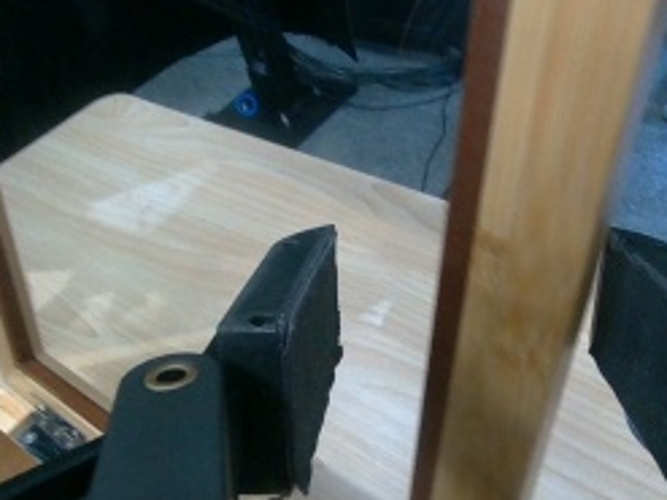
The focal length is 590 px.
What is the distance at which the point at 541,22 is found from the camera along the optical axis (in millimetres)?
75

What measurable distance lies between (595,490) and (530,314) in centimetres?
21.3

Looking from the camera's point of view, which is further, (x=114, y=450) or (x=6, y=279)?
(x=6, y=279)

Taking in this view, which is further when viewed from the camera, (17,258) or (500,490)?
(17,258)

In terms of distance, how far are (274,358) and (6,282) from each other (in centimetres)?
20.1

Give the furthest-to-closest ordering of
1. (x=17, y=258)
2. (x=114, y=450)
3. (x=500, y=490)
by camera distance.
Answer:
1. (x=17, y=258)
2. (x=500, y=490)
3. (x=114, y=450)

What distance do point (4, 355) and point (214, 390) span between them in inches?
9.05

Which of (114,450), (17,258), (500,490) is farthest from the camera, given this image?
(17,258)

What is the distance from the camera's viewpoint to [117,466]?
0.058 metres

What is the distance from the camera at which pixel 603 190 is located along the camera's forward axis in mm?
78

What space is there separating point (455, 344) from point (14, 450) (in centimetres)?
26.3

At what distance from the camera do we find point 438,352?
83 millimetres

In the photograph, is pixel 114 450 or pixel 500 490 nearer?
pixel 114 450

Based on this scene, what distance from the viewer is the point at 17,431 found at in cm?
25.8

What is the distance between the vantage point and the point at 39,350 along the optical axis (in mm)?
257

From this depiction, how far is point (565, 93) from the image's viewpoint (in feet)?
0.250

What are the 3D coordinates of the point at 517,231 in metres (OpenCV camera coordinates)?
(0.026, -0.003, 0.080)

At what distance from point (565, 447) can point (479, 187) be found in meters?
0.237

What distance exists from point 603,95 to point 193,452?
0.065 meters

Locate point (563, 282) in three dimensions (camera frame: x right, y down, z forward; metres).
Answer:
(0.032, 0.005, 0.079)

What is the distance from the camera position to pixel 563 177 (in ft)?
0.262

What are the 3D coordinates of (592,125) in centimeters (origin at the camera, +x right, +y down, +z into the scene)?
(3.5, -1.7, 7.6)

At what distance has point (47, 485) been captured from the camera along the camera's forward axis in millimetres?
69
